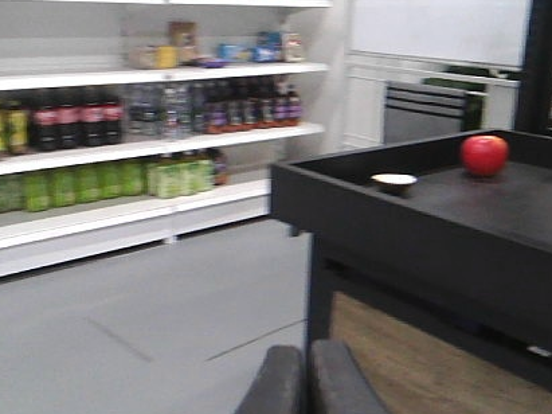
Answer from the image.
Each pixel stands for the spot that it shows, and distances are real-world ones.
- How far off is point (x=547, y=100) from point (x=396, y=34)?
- about 4.1 ft
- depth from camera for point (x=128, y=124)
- about 9.9 ft
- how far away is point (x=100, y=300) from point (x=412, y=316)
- about 5.1 ft
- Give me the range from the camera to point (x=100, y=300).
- about 7.7 ft
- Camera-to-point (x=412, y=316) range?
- about 3.5 ft
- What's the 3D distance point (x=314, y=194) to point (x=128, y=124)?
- about 6.9 ft
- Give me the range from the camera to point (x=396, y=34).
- about 8.9 ft
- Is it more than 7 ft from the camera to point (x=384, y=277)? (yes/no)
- no
